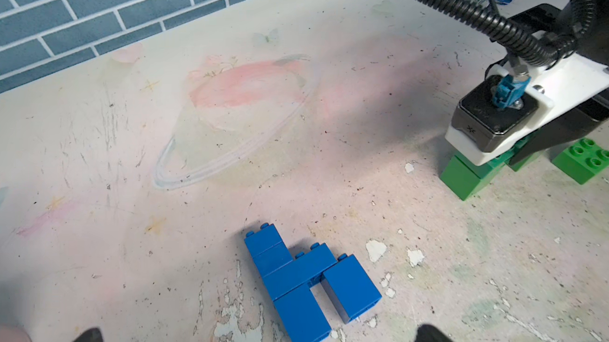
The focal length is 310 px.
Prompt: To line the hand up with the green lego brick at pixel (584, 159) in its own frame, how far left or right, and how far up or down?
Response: Right 31.5 cm / down 5.4 cm.

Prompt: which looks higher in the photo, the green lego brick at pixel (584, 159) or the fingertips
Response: The green lego brick at pixel (584, 159).

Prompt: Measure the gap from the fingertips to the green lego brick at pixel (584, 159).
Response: 38.1 cm.

